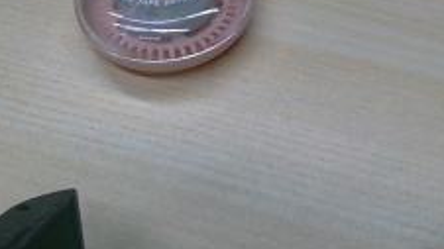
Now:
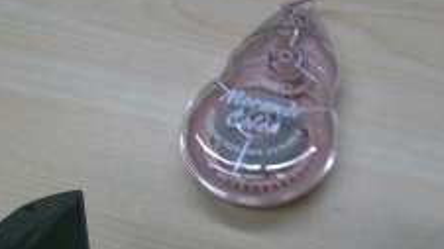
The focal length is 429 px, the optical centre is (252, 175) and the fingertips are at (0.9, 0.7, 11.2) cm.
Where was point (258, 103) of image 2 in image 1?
out of view
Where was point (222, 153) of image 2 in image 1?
[116, 5]
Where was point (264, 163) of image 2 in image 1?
[161, 18]
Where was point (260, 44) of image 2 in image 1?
out of view
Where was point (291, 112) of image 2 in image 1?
out of view
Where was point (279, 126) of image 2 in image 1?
out of view
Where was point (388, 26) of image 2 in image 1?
out of view
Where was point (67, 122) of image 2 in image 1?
out of view
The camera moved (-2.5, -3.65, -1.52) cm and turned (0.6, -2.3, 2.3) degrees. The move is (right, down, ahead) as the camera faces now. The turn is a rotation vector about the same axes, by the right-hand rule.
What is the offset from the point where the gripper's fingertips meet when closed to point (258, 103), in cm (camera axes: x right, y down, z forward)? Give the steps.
Same point in image 1: out of view, so can't triangulate
Depth by eye: about 14.2 cm
Right of the camera = (x - centre x) * depth / focal length = (258 - 252) * 14.2 / 429 = 0.2 cm
Down from the camera = (y - centre y) * depth / focal length = (103 - 175) * 14.2 / 429 = -2.4 cm
From the fingertips = (right, down, depth) - fingertips = (0.2, -2.4, 14.2) - (0.9, 0.7, 11.2) = (-0.7, -3.1, 3.0) cm
Between the fingers? no
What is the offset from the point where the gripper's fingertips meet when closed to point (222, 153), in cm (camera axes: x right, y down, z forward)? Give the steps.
Same point in image 1: (116, 5)
Lens distortion: small
Corrected for the turn = (116, 5) rotated by (-0.6, 2.3, -2.3) degrees = (129, 17)
Disparity in y = 17 - 153 = -136 px
Pixels from centre = 17 - 175 = -158 px
Depth = (focal length * move down - pixels from centre * move ahead) / disparity = (429 * (-3.65) - (-158) * (-1.52)) / (-136) = (-1565.85 - 240.16) / (-136) = -1806.01 / (-136) = 13.3 cm
Right of the camera = (x - centre x) * depth / focal length = (222 - 252) * 13.3 / 429 = -0.9 cm
Down from the camera = (y - centre y) * depth / focal length = (153 - 175) * 13.3 / 429 = -0.7 cm
From the fingertips = (right, down, depth) - fingertips = (-0.9, -0.7, 13.3) - (0.9, 0.7, 11.2) = (-1.8, -1.4, 2.1) cm
Between the fingers? no
